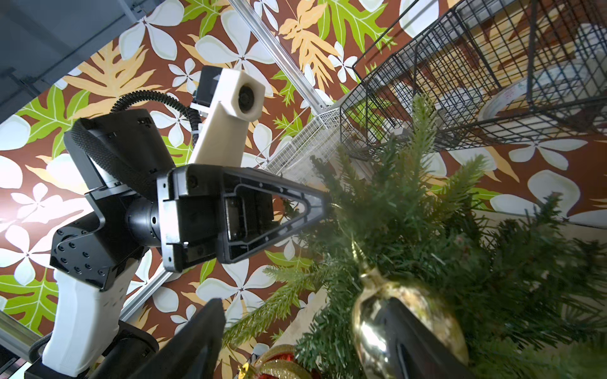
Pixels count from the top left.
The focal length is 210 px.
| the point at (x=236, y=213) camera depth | 16 centimeters |
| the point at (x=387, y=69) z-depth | 40 centimeters |
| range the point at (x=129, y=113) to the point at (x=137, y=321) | 72 centimeters |
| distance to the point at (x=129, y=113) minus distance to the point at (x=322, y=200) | 4 centimeters |
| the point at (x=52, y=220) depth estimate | 57 centimeters |
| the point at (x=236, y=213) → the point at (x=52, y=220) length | 75 centimeters |
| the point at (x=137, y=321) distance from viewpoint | 64 centimeters |
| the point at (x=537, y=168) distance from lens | 37 centimeters |
